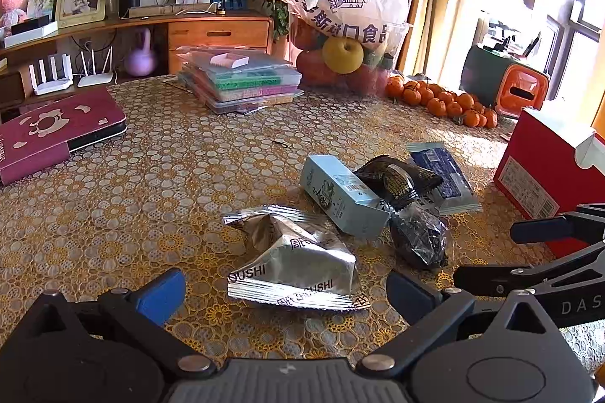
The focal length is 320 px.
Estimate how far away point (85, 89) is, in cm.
129.4
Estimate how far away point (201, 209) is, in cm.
25.7
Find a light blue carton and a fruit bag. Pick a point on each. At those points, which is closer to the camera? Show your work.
Light blue carton: at (351, 204), depth ≈ 23.4 cm
Fruit bag: at (348, 6), depth ≈ 39.2 cm
Compare the depths: 23.4 < 39.2
Closer to the camera: light blue carton
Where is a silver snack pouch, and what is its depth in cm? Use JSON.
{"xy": [304, 267], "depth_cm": 18.2}
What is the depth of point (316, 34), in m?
0.462
